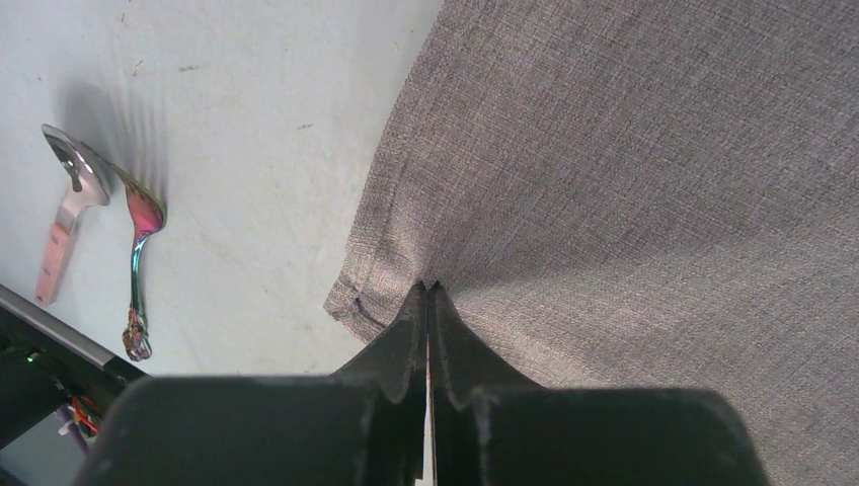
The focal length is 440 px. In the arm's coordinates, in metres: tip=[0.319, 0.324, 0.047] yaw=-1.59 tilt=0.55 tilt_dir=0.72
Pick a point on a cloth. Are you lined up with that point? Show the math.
Cloth: at (613, 181)
Spot straight below the gripper: (444, 271)
Gap right in the picture: about 0.051 m
Gap up in the picture: about 0.039 m
Picture right, in the arm's axes = (cos(yaw), sin(yaw)) = (cos(-1.59), sin(-1.59)) = (-0.019, -1.000)
Picture up, in the arm's axes = (-sin(yaw), cos(yaw)) = (1.000, -0.019)
Move = gap right * picture right + gap up * picture up = 0.051 * (-0.019, -1.000) + 0.039 * (1.000, -0.019) = (0.038, -0.052) m
New position = tip + move = (0.319, 0.324) + (0.038, -0.052) = (0.357, 0.272) m
Distance to move = sqrt(0.038^2 + (-0.052)^2) = 0.064 m
Lined up (within 0.02 m)? 0.064 >= 0.02, so no
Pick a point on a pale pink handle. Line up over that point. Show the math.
Pale pink handle: at (58, 250)
Spot straight below the gripper: (444, 271)
Gap right in the picture: about -0.270 m
Gap up in the picture: about -0.053 m (as if seen from straight overhead; perspective puts the point's pixel above the landing spot)
Picture right, in the arm's axes = (cos(yaw), sin(yaw)) = (cos(-1.59), sin(-1.59)) = (-0.019, -1.000)
Picture up, in the arm's axes = (-sin(yaw), cos(yaw)) = (1.000, -0.019)
Move = gap right * picture right + gap up * picture up = -0.270 * (-0.019, -1.000) + (-0.053) * (1.000, -0.019) = (-0.048, 0.271) m
New position = tip + move = (0.319, 0.324) + (-0.048, 0.271) = (0.271, 0.595) m
Distance to move = sqrt((-0.048)^2 + 0.271^2) = 0.275 m
Already lined up (within 0.02 m)? 0.275 >= 0.02, so no
